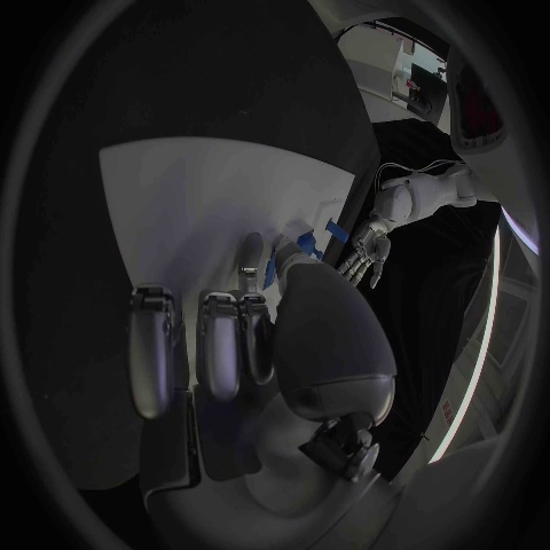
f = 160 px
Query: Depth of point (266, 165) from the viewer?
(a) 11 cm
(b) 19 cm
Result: (a)
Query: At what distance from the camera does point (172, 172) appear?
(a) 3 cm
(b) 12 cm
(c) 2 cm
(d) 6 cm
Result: (d)
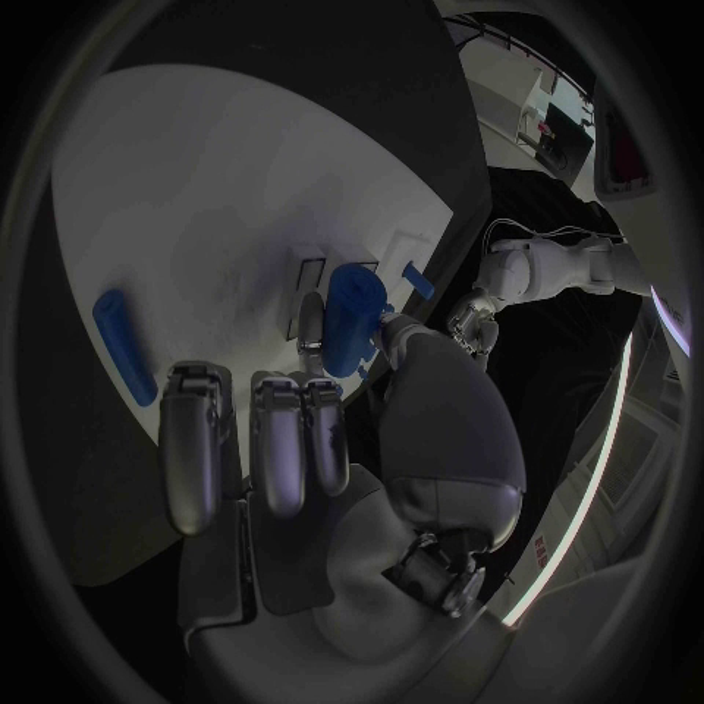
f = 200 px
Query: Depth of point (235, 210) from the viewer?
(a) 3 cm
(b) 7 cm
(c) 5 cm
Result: (b)
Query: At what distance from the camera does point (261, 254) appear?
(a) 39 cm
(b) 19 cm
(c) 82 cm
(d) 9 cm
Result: (d)
